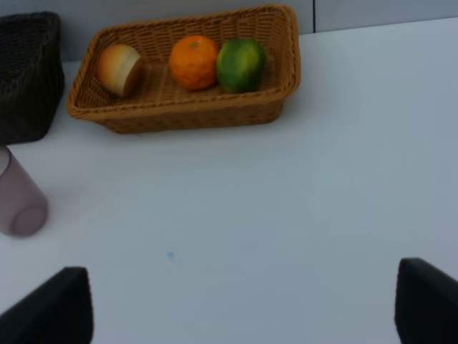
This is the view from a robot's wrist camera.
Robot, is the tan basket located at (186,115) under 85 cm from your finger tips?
yep

